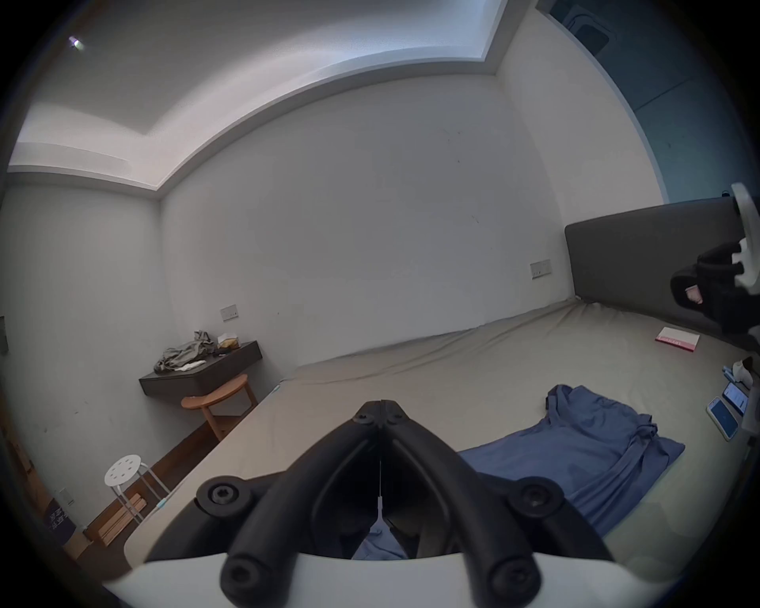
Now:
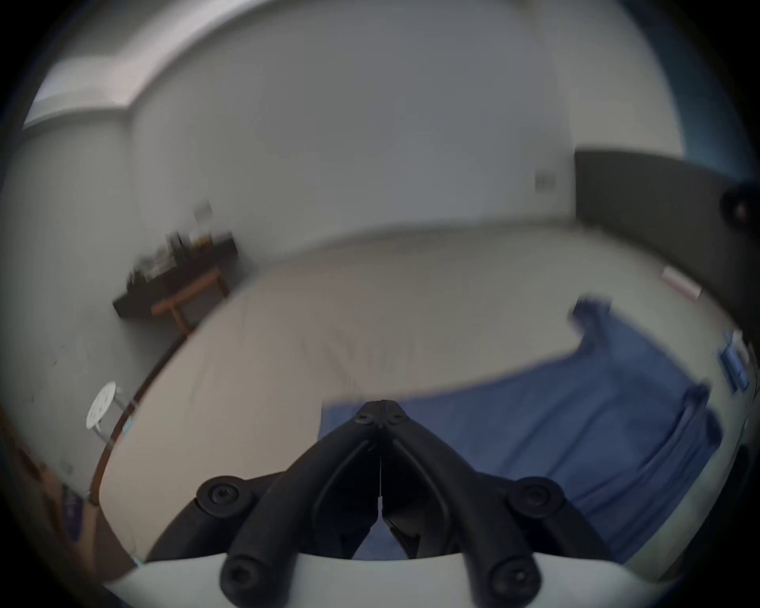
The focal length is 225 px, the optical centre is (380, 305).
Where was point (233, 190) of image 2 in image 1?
[258, 302]
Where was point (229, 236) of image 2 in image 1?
[255, 343]
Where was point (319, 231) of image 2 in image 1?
[337, 345]
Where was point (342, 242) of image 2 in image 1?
[358, 354]
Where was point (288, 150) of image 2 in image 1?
[306, 270]
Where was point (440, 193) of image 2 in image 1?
[444, 303]
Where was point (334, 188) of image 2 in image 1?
[349, 306]
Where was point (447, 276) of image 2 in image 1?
[449, 395]
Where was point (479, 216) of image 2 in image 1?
[482, 318]
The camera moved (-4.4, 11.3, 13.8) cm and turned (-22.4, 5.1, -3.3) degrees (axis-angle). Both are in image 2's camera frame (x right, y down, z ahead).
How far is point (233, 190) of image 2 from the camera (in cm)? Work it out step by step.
Match in image 1: (258, 302)
Lens distortion: too large to triangulate
Depth ≈ 108.2 cm
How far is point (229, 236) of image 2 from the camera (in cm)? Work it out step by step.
Match in image 1: (255, 343)
Lens distortion: too large to triangulate
Depth ≈ 123.0 cm
